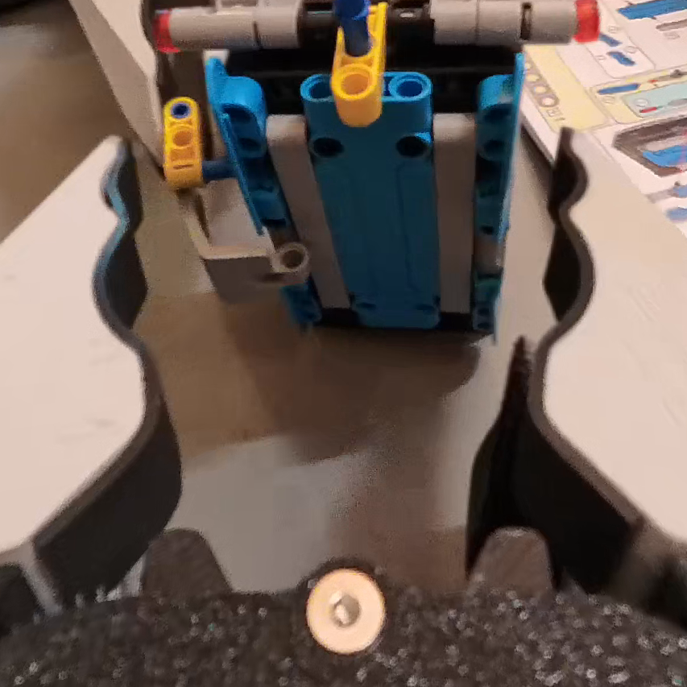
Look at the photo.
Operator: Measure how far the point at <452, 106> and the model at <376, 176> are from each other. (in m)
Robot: Best guess: 0.020 metres.
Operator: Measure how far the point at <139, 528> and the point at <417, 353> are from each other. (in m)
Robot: Best guess: 0.130 metres.
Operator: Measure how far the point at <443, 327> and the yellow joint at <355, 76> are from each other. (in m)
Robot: Best guess: 0.102 metres.
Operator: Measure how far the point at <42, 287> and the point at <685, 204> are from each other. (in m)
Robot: Best guess: 0.179 metres.
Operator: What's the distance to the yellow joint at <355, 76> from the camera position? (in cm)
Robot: It's about 10.1 centimetres away.
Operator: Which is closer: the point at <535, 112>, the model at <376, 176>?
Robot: The model at <376, 176> is closest.
